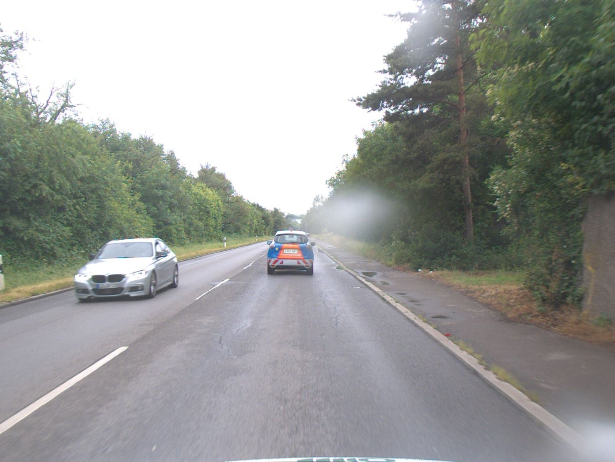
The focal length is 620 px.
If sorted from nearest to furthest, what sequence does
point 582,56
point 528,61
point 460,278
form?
point 582,56 → point 528,61 → point 460,278

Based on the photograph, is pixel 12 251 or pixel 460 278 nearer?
pixel 460 278

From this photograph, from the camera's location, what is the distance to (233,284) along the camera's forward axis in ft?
59.5

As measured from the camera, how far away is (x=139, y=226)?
126 feet

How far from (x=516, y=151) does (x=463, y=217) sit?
10752 millimetres

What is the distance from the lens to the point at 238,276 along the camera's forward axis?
71.3ft

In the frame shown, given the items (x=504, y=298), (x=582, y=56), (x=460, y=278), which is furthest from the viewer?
(x=460, y=278)

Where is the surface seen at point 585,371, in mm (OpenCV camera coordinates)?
(2909, 1396, 6458)

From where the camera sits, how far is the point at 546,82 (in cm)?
875

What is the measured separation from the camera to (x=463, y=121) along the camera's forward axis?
772 inches

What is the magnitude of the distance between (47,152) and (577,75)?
22.1 metres

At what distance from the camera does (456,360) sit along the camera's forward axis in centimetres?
747

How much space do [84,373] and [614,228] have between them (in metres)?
7.06

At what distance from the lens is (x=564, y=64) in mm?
8455

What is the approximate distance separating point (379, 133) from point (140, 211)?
20.8m

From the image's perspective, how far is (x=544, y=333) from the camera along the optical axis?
28.4 ft

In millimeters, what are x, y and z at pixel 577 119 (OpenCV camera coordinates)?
(3787, -1478, 8640)

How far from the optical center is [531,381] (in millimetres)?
6155

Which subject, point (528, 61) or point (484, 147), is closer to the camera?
point (528, 61)

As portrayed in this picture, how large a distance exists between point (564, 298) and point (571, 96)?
2983mm

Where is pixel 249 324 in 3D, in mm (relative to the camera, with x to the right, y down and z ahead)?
(-990, 1529, 10645)

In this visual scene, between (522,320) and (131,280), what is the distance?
9.25m

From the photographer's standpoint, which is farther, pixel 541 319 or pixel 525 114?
pixel 541 319
